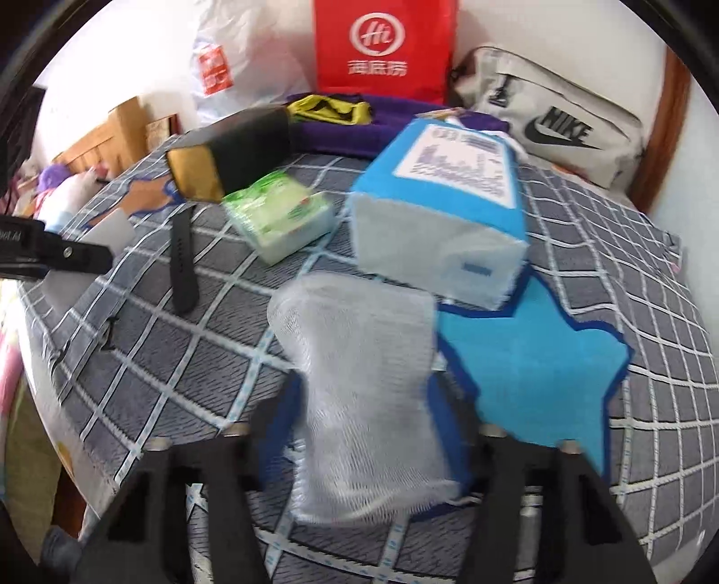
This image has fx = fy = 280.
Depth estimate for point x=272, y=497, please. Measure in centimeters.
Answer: 9.0 cm.
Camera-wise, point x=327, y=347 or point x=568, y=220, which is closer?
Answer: Point x=327, y=347.
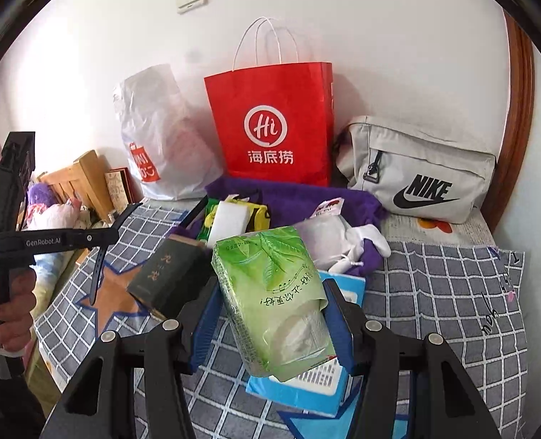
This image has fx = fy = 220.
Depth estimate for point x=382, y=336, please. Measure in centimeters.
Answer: 6.5 cm.
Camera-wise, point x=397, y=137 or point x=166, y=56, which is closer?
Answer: Point x=397, y=137.
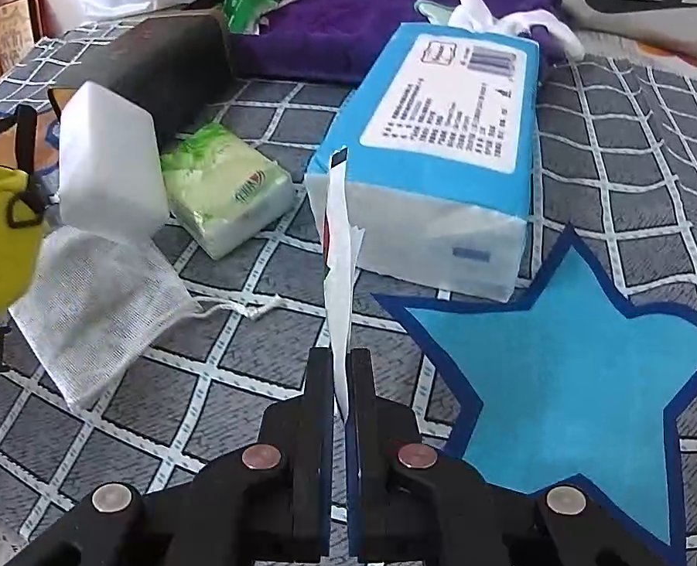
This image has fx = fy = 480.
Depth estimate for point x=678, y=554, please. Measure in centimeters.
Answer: 12.4 cm.
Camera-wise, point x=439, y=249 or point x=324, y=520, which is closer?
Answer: Point x=324, y=520.
